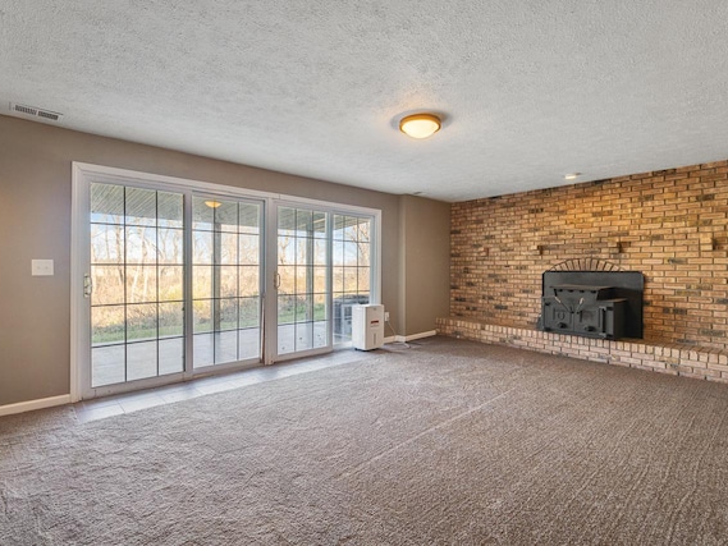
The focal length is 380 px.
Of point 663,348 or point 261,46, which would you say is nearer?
point 261,46

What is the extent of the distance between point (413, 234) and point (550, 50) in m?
4.31

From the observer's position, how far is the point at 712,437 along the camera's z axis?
2.68 m

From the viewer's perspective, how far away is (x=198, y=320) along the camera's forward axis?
421 cm

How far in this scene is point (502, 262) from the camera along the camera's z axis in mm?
6289

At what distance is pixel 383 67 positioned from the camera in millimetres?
2313

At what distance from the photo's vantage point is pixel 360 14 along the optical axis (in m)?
1.85

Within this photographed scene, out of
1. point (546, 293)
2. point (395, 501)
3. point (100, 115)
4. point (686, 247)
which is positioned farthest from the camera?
point (546, 293)

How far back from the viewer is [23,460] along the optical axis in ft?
7.86

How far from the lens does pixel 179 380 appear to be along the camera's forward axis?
13.3ft

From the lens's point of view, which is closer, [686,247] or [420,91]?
[420,91]

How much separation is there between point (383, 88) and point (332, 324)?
11.7ft

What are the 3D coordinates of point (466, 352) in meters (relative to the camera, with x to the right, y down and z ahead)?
(1.46, 1.13, 5.36)

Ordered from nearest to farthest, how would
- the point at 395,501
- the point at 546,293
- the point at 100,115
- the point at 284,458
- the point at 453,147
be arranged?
the point at 395,501
the point at 284,458
the point at 100,115
the point at 453,147
the point at 546,293

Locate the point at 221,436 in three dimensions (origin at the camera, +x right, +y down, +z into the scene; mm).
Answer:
(-1017, 1174, 2729)

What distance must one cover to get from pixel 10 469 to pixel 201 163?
10.1 feet

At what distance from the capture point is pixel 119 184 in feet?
12.2

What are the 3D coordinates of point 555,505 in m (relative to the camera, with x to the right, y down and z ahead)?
(0.99, 1.20, 1.93)

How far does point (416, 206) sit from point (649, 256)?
10.9ft

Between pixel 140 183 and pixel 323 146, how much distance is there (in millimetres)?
1864

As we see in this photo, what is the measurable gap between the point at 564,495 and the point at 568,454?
51 centimetres

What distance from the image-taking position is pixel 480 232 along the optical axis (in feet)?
21.5
